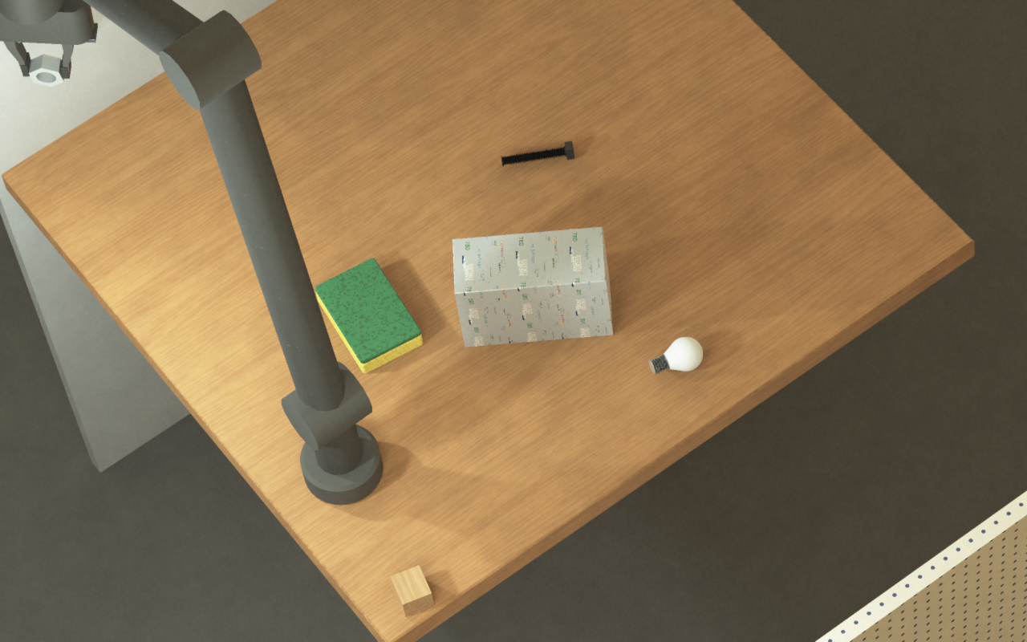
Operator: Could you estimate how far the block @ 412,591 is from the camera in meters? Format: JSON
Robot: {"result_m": 3.78}
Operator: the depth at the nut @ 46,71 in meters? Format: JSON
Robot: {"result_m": 3.93}
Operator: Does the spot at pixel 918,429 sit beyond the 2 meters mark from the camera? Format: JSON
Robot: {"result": true}
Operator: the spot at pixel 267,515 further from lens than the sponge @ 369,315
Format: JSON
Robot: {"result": true}
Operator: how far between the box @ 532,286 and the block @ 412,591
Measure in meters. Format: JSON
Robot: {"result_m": 0.33}
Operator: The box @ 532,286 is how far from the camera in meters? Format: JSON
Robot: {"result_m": 3.87}
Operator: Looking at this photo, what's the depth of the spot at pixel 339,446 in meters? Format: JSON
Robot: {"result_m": 3.80}
